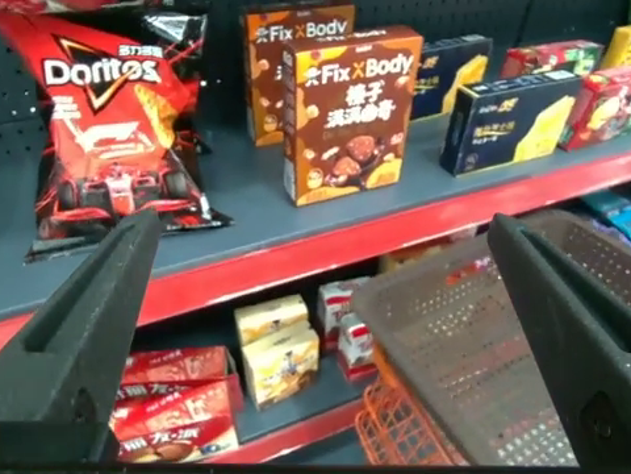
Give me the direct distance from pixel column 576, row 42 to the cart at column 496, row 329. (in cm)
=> 45.0
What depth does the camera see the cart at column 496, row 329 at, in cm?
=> 55.9
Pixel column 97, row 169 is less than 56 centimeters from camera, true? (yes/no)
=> yes
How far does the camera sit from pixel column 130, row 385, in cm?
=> 64.1
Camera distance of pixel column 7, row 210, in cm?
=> 47.4
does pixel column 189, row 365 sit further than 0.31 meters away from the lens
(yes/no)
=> yes
